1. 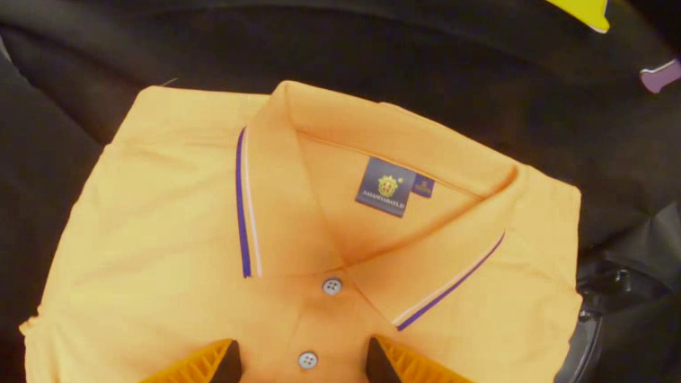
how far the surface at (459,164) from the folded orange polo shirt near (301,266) Approximately 11.3 cm.
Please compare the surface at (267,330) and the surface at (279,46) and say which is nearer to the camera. The surface at (267,330).
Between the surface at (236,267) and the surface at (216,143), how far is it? Approximately 9.0 cm.
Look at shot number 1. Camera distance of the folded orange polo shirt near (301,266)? Approximately 13.7 cm.
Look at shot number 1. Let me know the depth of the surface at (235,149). Approximately 16.7 cm.
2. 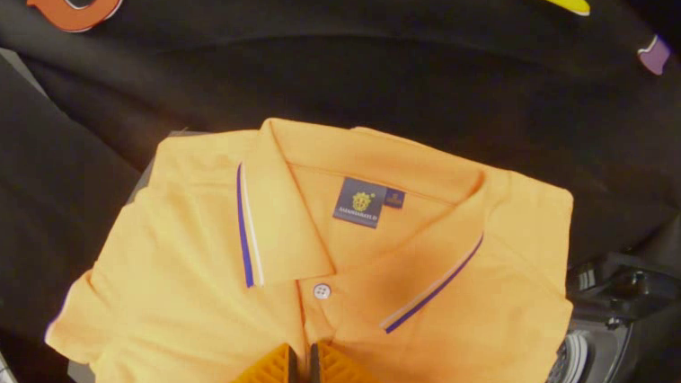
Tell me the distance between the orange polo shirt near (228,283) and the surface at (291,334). Approximately 5.5 cm.
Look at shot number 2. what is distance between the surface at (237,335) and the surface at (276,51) Approximately 49.6 cm.
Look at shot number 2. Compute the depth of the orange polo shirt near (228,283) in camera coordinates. Approximately 16.0 cm.
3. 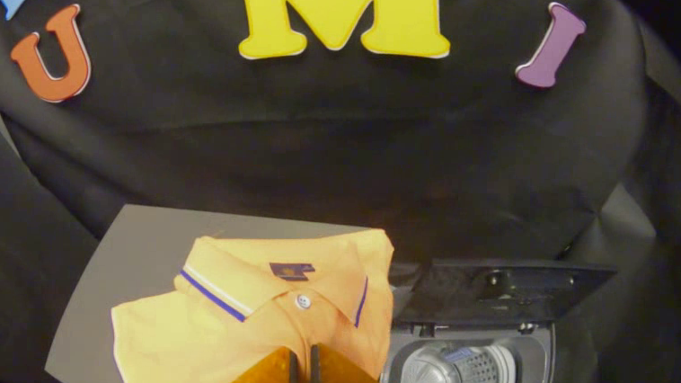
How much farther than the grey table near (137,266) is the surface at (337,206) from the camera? Approximately 55.0 cm.
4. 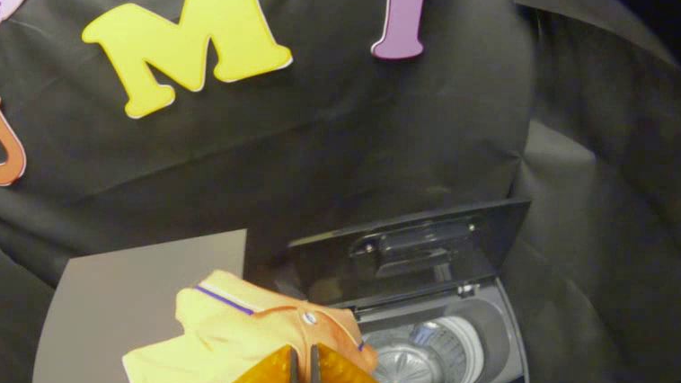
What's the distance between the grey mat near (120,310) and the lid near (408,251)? Approximately 38.5 cm.
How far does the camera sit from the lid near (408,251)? Approximately 37.0 cm.
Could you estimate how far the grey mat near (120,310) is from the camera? Approximately 24.7 cm.
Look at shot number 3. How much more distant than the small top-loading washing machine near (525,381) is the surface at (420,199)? Approximately 47.1 cm.
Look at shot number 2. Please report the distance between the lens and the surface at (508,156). Approximately 65.0 cm.
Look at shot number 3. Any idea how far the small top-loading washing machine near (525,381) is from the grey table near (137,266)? Approximately 62.6 cm.
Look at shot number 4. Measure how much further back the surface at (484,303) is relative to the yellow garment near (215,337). Approximately 33.0 cm.
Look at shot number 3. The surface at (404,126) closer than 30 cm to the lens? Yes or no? No.
